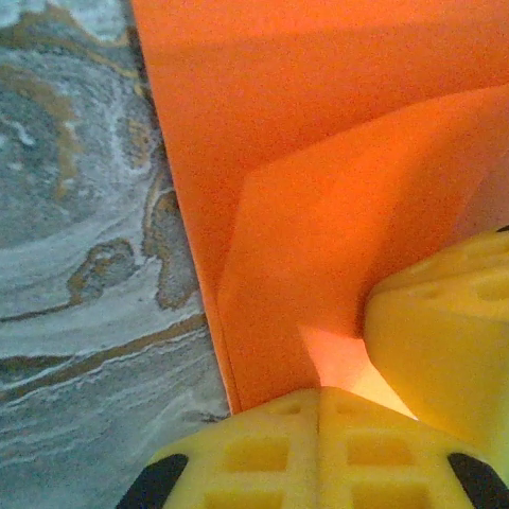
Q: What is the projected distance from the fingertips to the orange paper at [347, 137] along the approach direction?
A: 0.005m
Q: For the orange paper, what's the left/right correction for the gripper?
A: right: 0.005m
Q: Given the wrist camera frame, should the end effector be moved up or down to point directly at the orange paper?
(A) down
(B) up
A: B
